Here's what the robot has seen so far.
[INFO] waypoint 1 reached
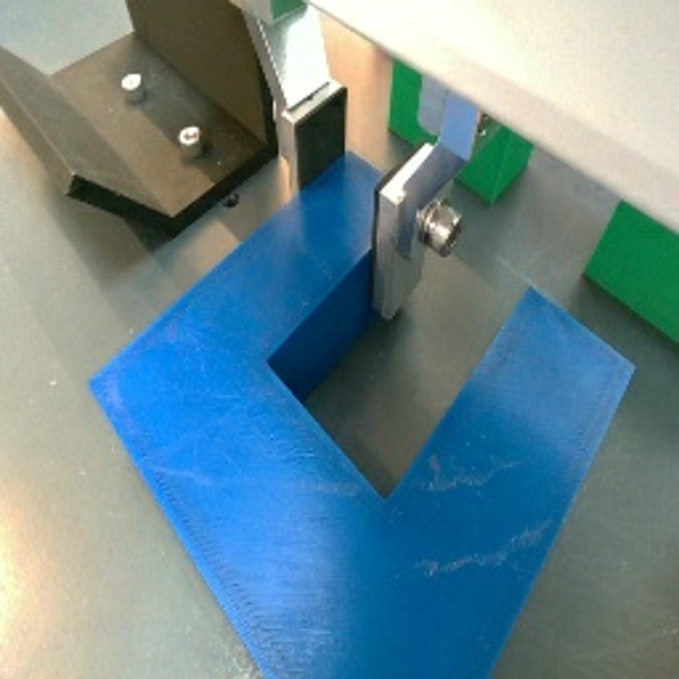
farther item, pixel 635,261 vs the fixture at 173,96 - The fixture at 173,96
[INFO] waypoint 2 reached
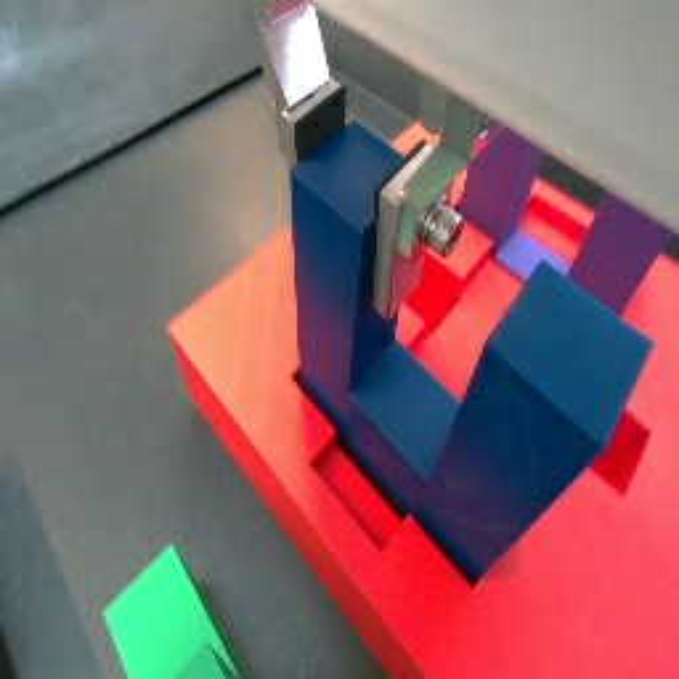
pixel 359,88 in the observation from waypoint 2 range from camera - 44 centimetres
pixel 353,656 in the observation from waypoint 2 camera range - 19 centimetres
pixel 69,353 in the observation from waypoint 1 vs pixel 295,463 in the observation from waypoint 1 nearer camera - Pixel 295,463 in the observation from waypoint 1
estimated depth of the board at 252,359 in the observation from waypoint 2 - 20 centimetres
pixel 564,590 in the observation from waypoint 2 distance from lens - 15 centimetres
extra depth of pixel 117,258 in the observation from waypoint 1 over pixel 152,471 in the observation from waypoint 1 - 7 centimetres
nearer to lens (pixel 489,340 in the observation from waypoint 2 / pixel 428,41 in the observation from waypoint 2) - Pixel 428,41 in the observation from waypoint 2
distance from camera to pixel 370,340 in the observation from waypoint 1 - 15 centimetres
